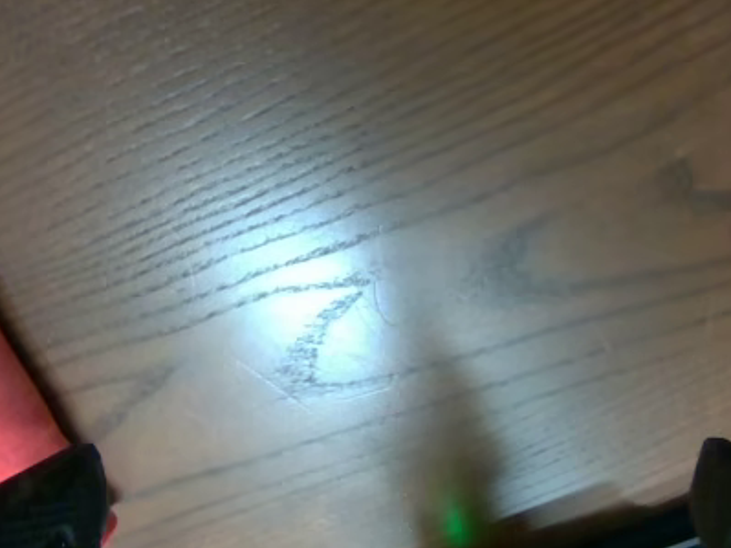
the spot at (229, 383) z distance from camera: 25.3 cm.
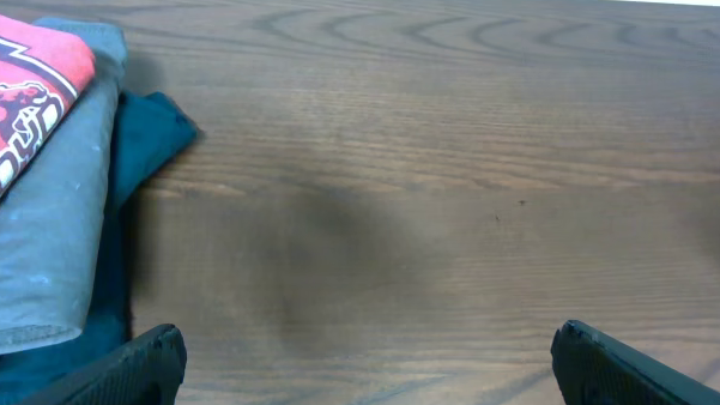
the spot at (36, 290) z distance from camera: 22.7 cm.
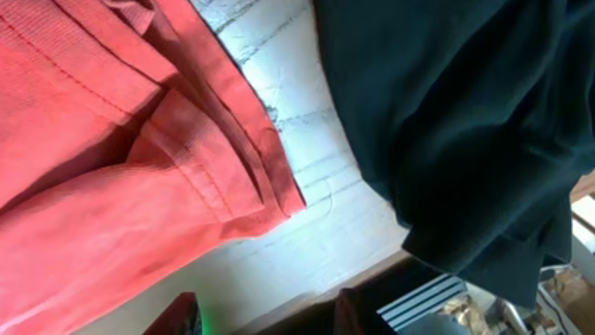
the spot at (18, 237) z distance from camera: 15.2 cm.
